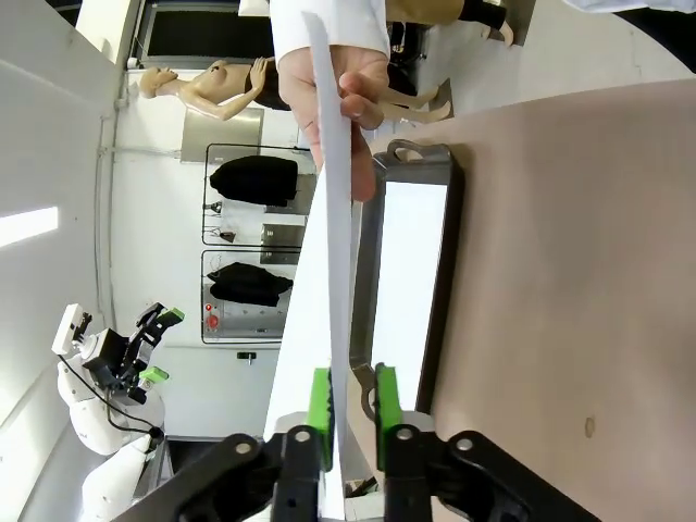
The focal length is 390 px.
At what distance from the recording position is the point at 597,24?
99.3 centimetres

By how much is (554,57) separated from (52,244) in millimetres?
3447

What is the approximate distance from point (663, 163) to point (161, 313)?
0.568 meters

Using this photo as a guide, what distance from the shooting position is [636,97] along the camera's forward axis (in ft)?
0.624

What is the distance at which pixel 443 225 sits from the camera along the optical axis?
1.332 feet

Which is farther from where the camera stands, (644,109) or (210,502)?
(644,109)

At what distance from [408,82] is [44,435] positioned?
3643 millimetres

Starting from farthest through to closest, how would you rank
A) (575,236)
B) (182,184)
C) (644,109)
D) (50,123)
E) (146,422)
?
(182,184), (50,123), (146,422), (575,236), (644,109)

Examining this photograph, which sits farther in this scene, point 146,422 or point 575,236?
point 146,422

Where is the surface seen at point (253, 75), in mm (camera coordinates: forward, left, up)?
(1659, 451, 924)

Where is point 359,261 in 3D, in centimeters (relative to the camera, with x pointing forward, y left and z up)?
(68.7, -1.7, 1.7)

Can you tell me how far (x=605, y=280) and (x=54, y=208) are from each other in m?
3.420

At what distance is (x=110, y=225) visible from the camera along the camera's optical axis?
3600mm

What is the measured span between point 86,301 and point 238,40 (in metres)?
3.080

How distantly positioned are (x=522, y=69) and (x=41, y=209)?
125.72 inches

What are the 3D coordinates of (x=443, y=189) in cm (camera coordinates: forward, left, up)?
(44.7, -11.0, 9.6)

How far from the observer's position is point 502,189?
13.53 inches

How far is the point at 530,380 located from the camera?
0.300 metres

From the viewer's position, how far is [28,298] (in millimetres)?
2095

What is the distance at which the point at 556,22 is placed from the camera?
3.911 feet

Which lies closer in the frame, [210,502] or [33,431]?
[210,502]

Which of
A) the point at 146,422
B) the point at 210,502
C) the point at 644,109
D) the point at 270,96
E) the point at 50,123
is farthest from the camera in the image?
the point at 50,123

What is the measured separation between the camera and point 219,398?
4.183 meters
